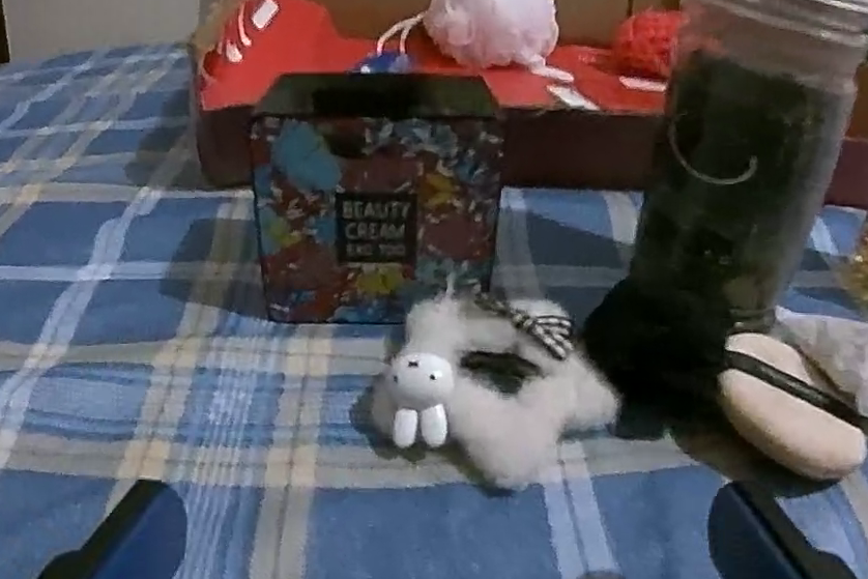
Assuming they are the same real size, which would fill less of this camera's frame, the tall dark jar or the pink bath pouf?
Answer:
the pink bath pouf
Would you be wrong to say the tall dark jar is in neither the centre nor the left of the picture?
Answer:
no
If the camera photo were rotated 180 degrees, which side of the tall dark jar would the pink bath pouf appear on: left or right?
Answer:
right
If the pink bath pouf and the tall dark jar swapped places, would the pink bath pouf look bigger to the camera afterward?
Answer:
yes
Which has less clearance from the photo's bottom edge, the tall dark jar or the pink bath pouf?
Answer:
the tall dark jar
